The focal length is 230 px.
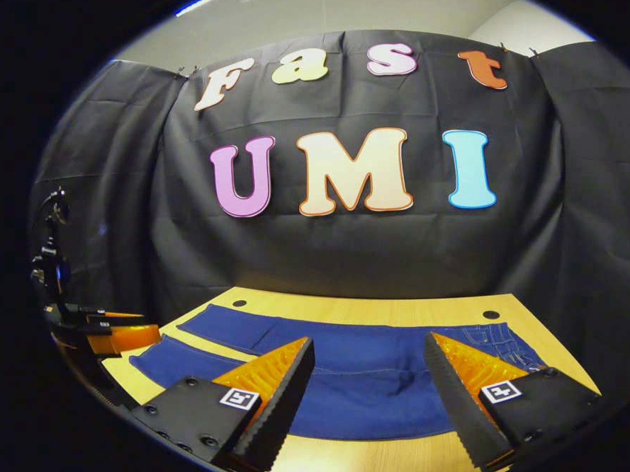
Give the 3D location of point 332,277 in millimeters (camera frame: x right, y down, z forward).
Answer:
(58, 160, 772)

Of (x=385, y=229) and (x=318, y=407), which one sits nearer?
(x=318, y=407)

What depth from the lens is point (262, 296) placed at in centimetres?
82.1

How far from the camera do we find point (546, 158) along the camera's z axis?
486mm

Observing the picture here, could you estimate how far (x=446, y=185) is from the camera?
0.632 metres

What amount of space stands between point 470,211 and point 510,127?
44.6 cm

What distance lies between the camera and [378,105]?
64.5 centimetres

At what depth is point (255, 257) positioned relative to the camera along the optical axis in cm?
81.9

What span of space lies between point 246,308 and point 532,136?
1.303m

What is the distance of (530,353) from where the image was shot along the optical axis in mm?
268

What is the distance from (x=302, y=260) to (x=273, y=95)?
2.387ft

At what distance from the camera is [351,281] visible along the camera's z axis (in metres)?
0.759

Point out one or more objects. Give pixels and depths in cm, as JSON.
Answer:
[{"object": "waist", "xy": [504, 340], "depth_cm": 34.3}, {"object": "table", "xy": [366, 308], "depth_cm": 67.8}, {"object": "jeans", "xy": [366, 376], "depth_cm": 36.8}]

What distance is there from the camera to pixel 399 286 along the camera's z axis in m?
0.724

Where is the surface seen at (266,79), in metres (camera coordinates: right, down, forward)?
(-0.256, -0.729, 0.724)

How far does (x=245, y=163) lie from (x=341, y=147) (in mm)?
348

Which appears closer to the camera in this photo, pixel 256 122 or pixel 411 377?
pixel 411 377
